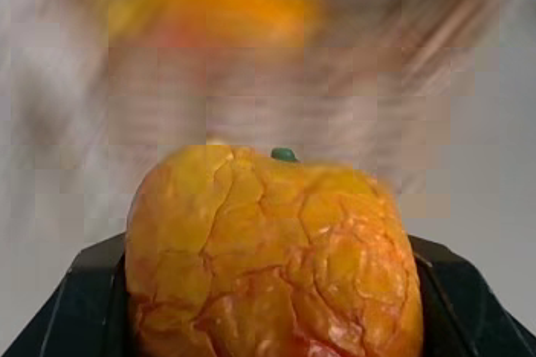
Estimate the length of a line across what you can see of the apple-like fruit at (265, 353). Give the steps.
True size ≈ 3.4 cm
Opposite edges: (136, 353), (420, 353)
Size in pixels = 420 - 136 = 284 px
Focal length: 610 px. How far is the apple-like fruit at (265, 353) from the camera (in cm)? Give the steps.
Depth = focal length * true size / size in pixels = 610 * 3.4 / 284 = 7.3 cm
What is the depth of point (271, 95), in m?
0.176
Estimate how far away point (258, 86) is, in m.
0.174
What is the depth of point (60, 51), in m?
0.177
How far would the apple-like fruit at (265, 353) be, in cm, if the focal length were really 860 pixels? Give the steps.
Depth = focal length * true size / size in pixels = 860 * 3.4 / 284 = 10.3 cm
